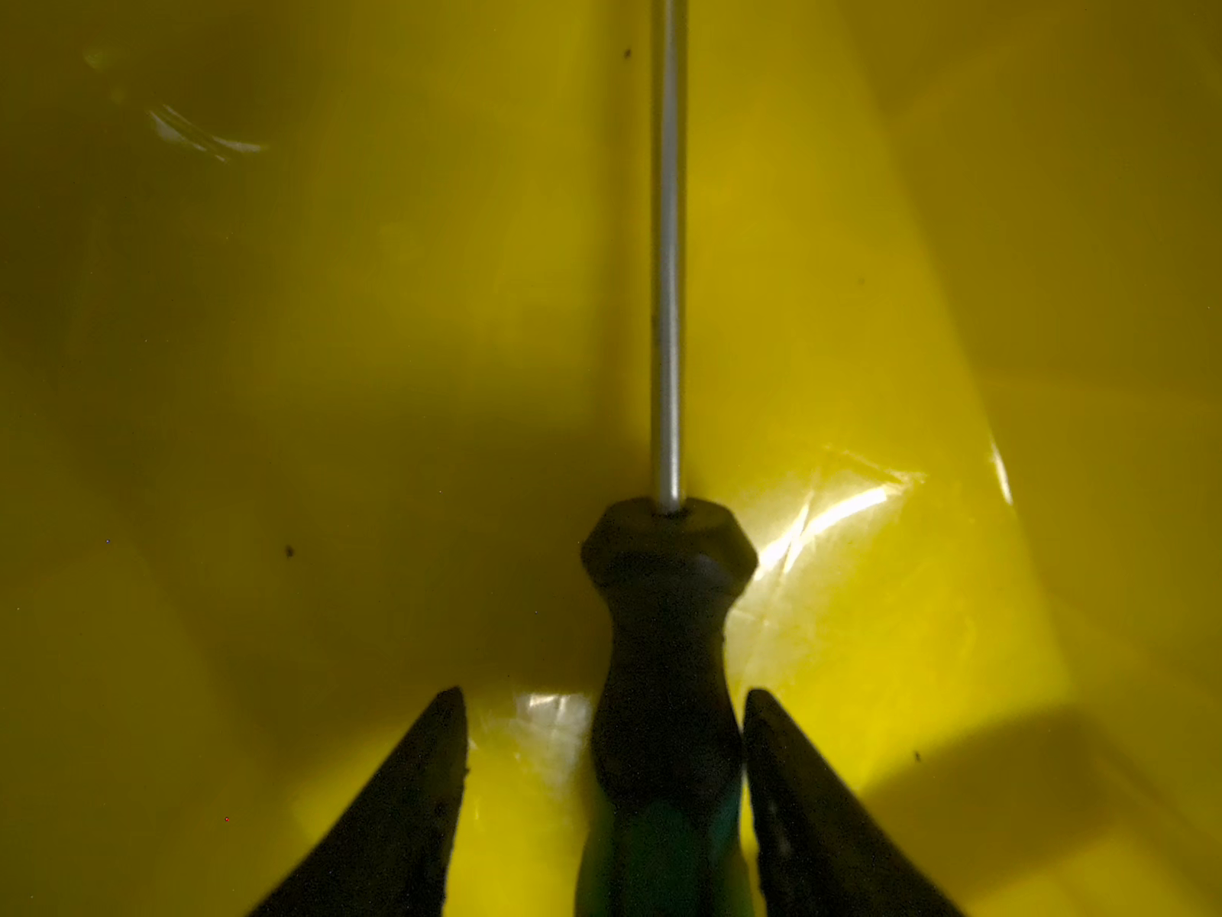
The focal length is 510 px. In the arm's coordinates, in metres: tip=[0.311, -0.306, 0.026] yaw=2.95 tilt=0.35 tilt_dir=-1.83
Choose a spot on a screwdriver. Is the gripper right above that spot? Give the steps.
Screwdriver: at (653, 807)
Going straight down, the gripper lands at: (607, 735)
Error right in the picture: about 0.006 m
Error up in the picture: about 0.000 m
Picture right, in the arm's axes = (cos(yaw), sin(yaw)) = (cos(2.95), sin(2.95)) = (-0.982, 0.190)
Picture up, in the arm's axes = (-sin(yaw), cos(yaw)) = (-0.190, -0.982)
Move = error right * picture right + error up * picture up = 0.006 * (-0.982, 0.190) + 0.000 * (-0.190, -0.982) = (-0.006, 0.001) m
Target = tip + move = (0.311, -0.306) + (-0.006, 0.001) = (0.305, -0.305) m
Length of the move = sqrt((-0.006)^2 + 0.001^2) = 0.006 m
Lined up (within 0.02 m)? 0.006 < 0.02, so yes
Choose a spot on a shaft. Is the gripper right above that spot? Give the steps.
Shaft: at (668, 135)
Going straight down, the gripper lands at: (607, 735)
Error right in the picture: about 0.010 m
Error up in the picture: about 0.098 m
Picture right, in the arm's axes = (cos(yaw), sin(yaw)) = (cos(2.95), sin(2.95)) = (-0.982, 0.190)
Picture up, in the arm's axes = (-sin(yaw), cos(yaw)) = (-0.190, -0.982)
Move = error right * picture right + error up * picture up = 0.010 * (-0.982, 0.190) + 0.098 * (-0.190, -0.982) = (-0.028, -0.094) m
Target = tip + move = (0.311, -0.306) + (-0.028, -0.094) = (0.283, -0.400) m
Length of the move = sqrt((-0.028)^2 + (-0.094)^2) = 0.098 m
Lined up (within 0.02 m)? 0.098 >= 0.02, so no
